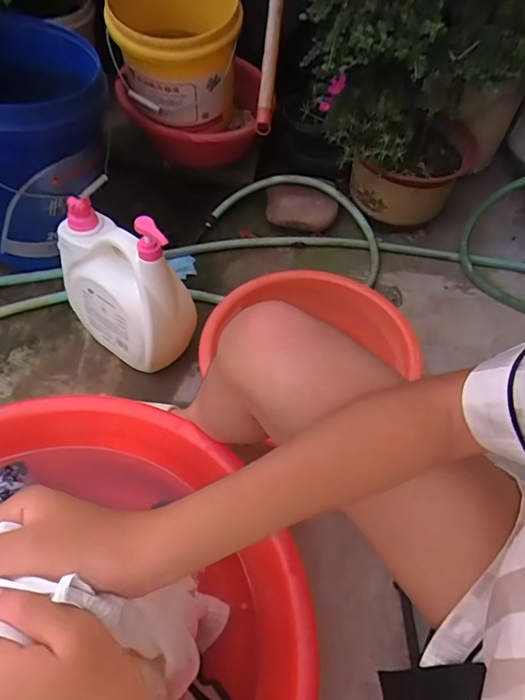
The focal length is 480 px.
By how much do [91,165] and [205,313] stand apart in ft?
1.19

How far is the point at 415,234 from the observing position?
3.629 ft

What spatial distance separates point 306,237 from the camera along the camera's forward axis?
1100 millimetres

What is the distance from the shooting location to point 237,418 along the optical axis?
459 millimetres

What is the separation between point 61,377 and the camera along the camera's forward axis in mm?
886

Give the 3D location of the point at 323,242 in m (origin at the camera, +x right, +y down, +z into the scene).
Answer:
(0.141, -0.247, 1.101)

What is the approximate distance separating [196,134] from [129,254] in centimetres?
45.9

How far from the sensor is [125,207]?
45.98 inches

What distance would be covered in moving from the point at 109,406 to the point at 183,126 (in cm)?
71.6

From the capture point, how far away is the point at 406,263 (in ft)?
3.49

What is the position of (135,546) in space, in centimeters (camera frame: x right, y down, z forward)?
(-6.7, 10.5, 25.5)

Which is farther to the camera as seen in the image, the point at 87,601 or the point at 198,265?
the point at 198,265

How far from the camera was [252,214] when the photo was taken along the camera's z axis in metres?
1.17

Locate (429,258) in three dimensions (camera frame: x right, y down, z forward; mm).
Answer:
(370, -203, 1062)

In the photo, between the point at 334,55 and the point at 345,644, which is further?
the point at 334,55

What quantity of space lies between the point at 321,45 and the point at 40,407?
83.4 cm

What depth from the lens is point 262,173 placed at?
1.16m

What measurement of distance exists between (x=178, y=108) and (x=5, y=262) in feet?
1.62

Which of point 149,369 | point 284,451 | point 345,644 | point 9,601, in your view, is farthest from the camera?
point 149,369

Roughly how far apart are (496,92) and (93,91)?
2.477 feet

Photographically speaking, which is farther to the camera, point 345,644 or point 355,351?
point 345,644

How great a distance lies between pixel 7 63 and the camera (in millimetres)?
938

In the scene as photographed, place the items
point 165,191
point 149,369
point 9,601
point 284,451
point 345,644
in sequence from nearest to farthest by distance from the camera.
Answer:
point 9,601 → point 284,451 → point 345,644 → point 149,369 → point 165,191
